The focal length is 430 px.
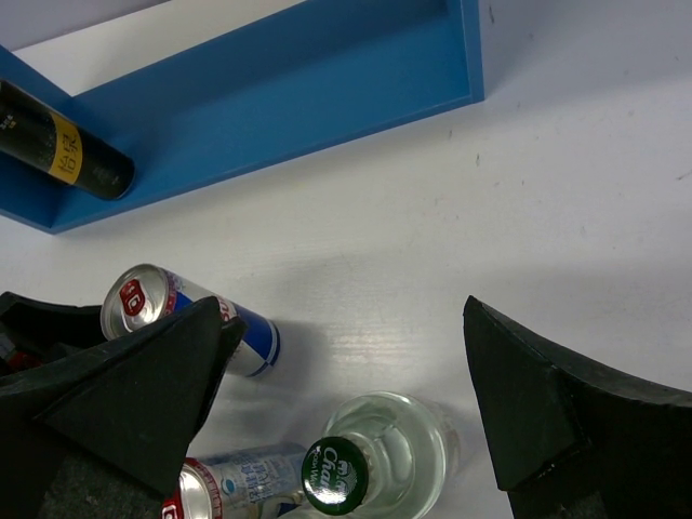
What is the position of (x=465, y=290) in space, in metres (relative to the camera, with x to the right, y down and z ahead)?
(0.086, 0.026, 0.330)

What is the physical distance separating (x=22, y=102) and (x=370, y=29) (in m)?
0.33

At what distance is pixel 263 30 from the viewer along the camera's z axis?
0.49 meters

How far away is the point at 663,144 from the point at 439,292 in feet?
0.67

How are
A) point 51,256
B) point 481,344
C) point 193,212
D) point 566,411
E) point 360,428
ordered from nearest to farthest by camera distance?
point 566,411, point 481,344, point 360,428, point 193,212, point 51,256

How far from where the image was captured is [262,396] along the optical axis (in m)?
0.35

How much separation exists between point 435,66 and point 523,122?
10.1cm

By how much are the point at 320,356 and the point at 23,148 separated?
319 millimetres

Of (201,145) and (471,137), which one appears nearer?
(471,137)

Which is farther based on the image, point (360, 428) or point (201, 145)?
point (201, 145)

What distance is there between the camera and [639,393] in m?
0.07

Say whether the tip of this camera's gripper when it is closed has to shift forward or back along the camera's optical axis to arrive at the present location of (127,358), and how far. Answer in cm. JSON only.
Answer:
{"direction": "back", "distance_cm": 5.8}

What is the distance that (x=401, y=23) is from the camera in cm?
42.7

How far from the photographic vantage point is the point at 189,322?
124mm

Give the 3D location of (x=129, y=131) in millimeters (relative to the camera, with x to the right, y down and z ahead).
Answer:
(-271, -151, 506)

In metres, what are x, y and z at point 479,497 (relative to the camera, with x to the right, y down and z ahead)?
(0.084, 0.162, 0.283)

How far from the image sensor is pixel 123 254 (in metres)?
0.46

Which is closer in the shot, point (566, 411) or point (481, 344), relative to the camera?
point (566, 411)

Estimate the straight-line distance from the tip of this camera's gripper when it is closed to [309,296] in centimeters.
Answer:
22.4

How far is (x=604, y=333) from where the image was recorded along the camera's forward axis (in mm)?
291

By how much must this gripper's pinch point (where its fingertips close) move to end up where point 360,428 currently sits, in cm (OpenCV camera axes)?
(0.8, 5.6, 3.5)

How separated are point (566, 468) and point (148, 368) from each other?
0.297 feet

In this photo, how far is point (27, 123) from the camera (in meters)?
0.36

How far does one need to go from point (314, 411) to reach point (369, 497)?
7.32 inches

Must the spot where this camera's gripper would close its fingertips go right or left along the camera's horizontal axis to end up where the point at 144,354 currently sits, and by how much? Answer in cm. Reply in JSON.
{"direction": "left", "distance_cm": 4.4}

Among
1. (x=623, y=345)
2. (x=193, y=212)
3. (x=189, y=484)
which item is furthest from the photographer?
(x=193, y=212)

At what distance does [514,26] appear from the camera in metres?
0.39
